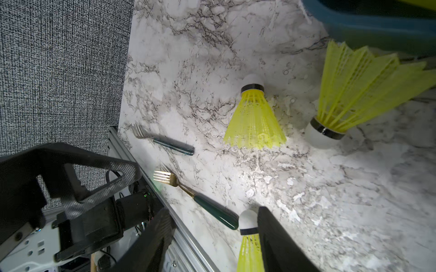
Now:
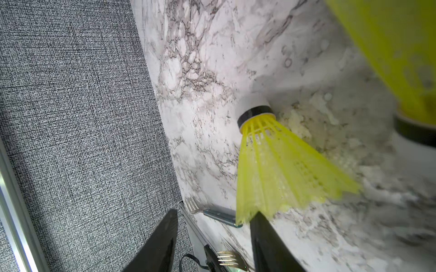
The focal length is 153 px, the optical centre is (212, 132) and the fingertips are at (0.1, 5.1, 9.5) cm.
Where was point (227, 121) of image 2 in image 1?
[223, 81]
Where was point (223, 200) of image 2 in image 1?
[181, 135]
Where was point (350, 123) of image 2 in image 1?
[293, 117]
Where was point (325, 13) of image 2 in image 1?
[315, 63]
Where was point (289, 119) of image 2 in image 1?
[268, 102]
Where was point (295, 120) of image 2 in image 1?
[271, 104]
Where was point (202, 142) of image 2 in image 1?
[184, 84]
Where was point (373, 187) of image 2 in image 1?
[285, 146]
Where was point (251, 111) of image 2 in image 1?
[254, 85]
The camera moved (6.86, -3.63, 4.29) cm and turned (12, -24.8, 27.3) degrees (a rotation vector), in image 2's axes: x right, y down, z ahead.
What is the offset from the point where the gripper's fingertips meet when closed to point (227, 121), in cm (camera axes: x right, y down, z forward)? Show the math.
In image 1: (223, 81)
Lens distortion: small
With the camera's turn undone = (223, 81) rotated by (-12, 24.8, -27.3) degrees = (271, 95)
Shift in x = 271 - 227 = 44 px
Pixels from centre = 271 - 212 = 59 px
Depth = (focal length * move right - pixels from centre * move ahead) / shift = (153 * 6.86 - 59 * 4.29) / 44 = (1049.58 - 253.11) / 44 = 796.47 / 44 = 18.1 cm
Right of the camera = (x - centre x) * depth / focal length = (227 - 212) * 18.1 / 153 = 1.8 cm
Down from the camera = (y - centre y) * depth / focal length = (121 - 132) * 18.1 / 153 = -1.3 cm
Offset = (right, down, depth) - fingertips = (1.8, -1.3, 18.1) - (0.1, 5.1, 9.5) = (1.7, -6.4, 8.6) cm
Would closing now pinch that exact spot? no
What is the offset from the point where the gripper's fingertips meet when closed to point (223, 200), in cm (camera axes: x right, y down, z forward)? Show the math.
In image 1: (181, 135)
Lens distortion: small
With the camera's turn undone = (181, 135) rotated by (-12, 24.8, -27.3) degrees = (259, 166)
Shift in x = 259 - 223 = 36 px
Pixels from centre = 259 - 212 = 47 px
Depth = (focal length * move right - pixels from centre * move ahead) / shift = (153 * 6.86 - 47 * 4.29) / 36 = (1049.58 - 201.63) / 36 = 847.95 / 36 = 23.6 cm
Right of the camera ~ 1.8 cm
Down from the camera ~ 9.9 cm
Offset = (right, down, depth) - fingertips = (1.8, 9.9, 23.6) - (0.1, 5.1, 9.5) = (1.7, 4.8, 14.1) cm
Would closing now pinch that exact spot? no
